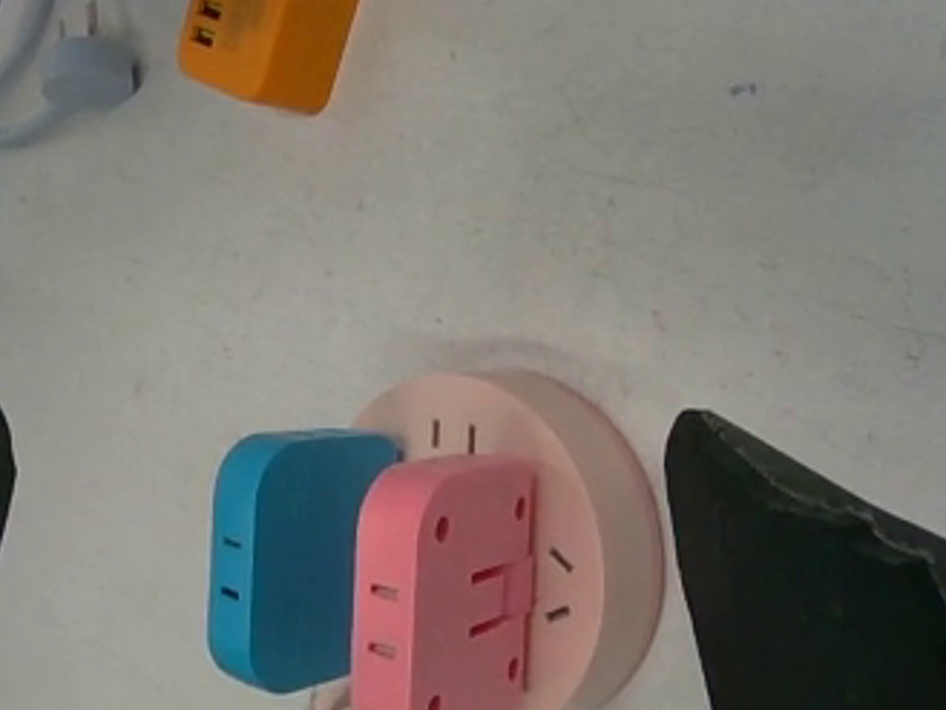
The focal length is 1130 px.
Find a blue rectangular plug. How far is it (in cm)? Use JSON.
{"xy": [288, 490], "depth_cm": 28.2}
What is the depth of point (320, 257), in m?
0.386
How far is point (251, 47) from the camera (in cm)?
36.6
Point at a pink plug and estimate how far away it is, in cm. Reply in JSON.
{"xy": [449, 521], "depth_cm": 25.2}
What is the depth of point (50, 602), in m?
0.497
